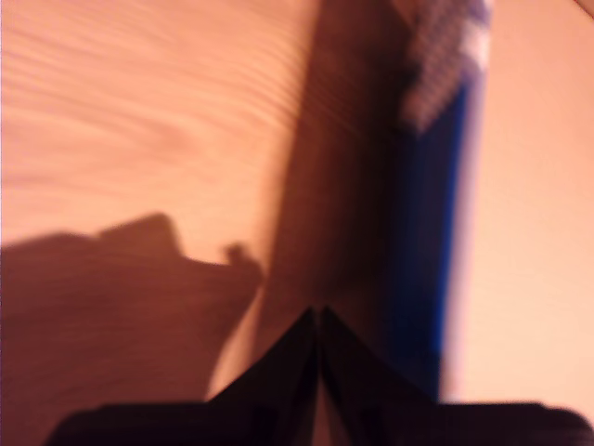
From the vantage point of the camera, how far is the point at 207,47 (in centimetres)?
15.6

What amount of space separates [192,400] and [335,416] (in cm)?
6.3

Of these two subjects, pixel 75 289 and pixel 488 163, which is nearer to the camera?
pixel 75 289

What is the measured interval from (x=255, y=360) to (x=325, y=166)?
0.09 metres

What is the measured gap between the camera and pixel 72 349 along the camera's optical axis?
0.12 m

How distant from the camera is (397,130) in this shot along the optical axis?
0.816ft

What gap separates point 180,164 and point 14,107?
0.05 metres

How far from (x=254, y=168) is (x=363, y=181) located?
2.87 inches

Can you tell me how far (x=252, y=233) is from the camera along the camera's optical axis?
0.17m

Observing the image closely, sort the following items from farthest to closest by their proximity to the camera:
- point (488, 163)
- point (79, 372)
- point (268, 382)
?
point (488, 163)
point (79, 372)
point (268, 382)

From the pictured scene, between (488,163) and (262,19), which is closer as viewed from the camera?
(262,19)

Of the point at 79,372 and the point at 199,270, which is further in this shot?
the point at 199,270

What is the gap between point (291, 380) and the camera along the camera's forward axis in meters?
0.09

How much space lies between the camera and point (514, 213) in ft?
1.00

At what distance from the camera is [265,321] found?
6.63 inches

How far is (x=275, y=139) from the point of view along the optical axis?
17.8 cm

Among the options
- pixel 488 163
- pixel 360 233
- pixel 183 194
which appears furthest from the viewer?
pixel 488 163

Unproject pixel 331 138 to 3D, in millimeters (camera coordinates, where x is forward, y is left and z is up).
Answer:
(205, -12, 45)

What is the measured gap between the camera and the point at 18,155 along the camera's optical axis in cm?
11.1

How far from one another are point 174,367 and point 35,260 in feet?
0.18

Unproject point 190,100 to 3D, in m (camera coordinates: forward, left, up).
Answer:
(0.150, 0.042, 0.047)

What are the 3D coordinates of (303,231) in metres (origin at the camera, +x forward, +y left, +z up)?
(0.187, 0.002, 0.000)

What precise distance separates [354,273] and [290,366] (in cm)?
12.1
